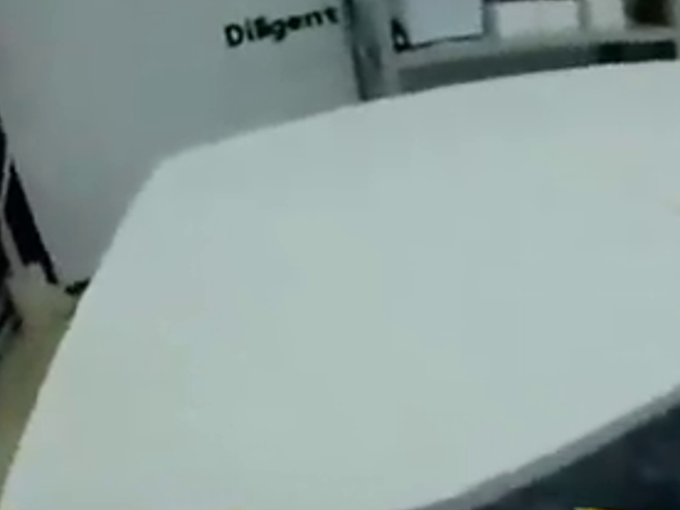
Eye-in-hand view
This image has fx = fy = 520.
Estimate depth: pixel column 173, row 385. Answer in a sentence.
It's about 266 millimetres away.
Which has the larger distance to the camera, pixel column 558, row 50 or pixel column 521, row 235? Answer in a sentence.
Pixel column 558, row 50 is farther.
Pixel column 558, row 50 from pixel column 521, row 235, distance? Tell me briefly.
approx 2620 millimetres
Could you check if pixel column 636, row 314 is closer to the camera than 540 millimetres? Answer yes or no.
Yes.
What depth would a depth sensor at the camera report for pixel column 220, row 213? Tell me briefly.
500 millimetres from the camera.
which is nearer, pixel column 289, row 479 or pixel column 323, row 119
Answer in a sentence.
Pixel column 289, row 479 sits closer.
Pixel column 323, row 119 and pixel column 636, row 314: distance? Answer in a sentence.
It comes to 646 millimetres.
